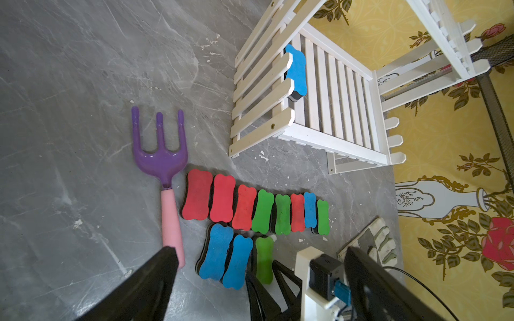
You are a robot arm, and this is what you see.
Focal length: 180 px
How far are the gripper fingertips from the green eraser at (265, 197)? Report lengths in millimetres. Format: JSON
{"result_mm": 247}
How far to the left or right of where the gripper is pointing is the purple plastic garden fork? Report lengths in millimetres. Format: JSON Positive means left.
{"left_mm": 143}
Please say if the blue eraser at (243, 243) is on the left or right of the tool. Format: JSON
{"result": "left"}
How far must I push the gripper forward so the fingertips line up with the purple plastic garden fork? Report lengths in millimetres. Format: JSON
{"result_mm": 171}
